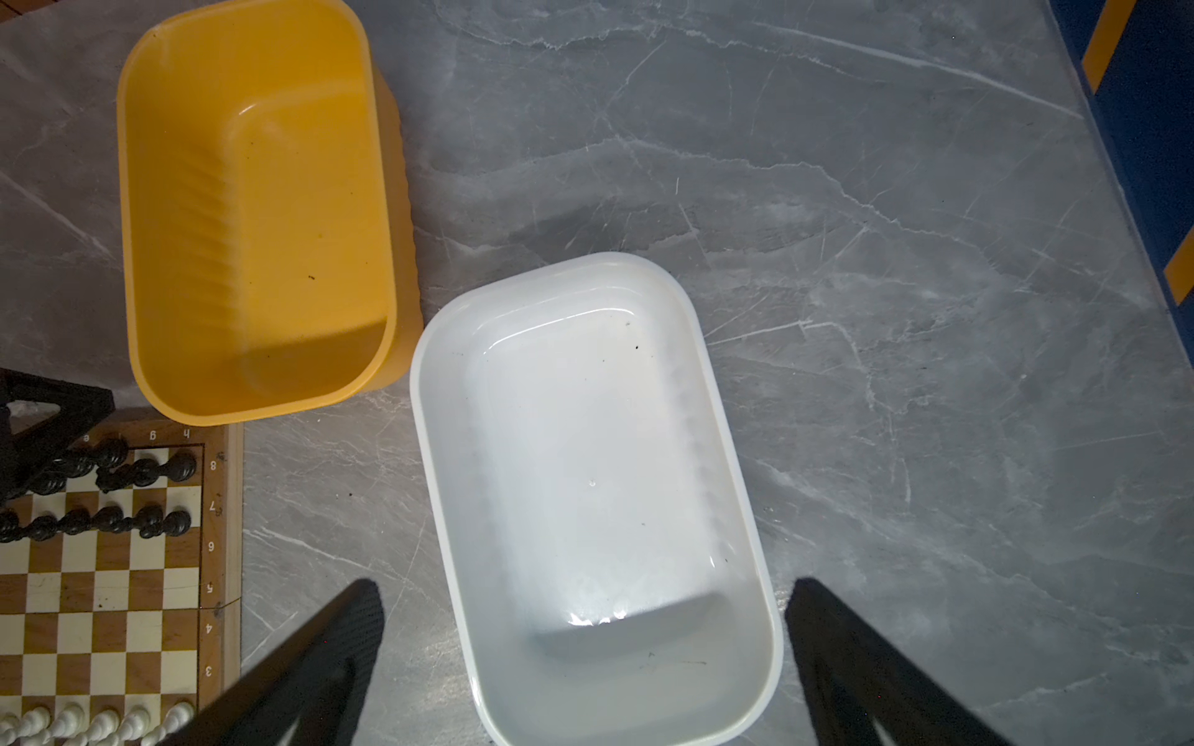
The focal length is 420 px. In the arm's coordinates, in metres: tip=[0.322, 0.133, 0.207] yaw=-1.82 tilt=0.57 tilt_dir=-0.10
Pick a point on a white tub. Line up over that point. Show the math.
White tub: at (426, 452)
Going straight down, the gripper lands at: (605, 466)
Gap right in the image: about -0.095 m
Gap up in the image: about 0.015 m
Image right, in the arm's axes = (cos(yaw), sin(yaw)) = (cos(-1.82), sin(-1.82)) = (-0.247, -0.969)
Image up, in the arm's axes = (-sin(yaw), cos(yaw)) = (0.969, -0.247)
Move = gap right * image right + gap up * image up = -0.095 * (-0.247, -0.969) + 0.015 * (0.969, -0.247) = (0.038, 0.088) m
New position = tip + move = (0.322, 0.133) + (0.038, 0.088) = (0.360, 0.221) m
Distance to move = sqrt(0.038^2 + 0.088^2) = 0.096 m
Already lined up (within 0.02 m)? 0.096 >= 0.02, so no
